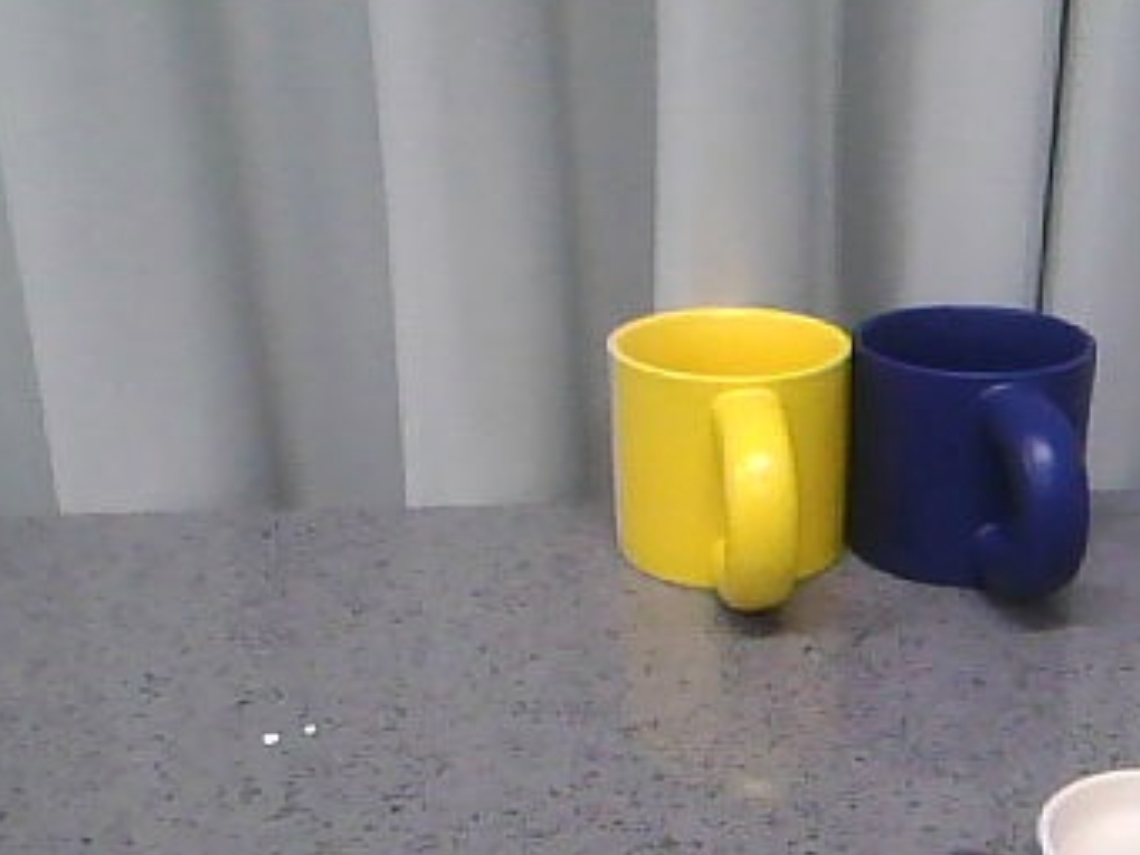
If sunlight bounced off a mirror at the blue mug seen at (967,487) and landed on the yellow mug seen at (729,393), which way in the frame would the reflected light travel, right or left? left
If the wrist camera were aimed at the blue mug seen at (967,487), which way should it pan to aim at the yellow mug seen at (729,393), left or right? left
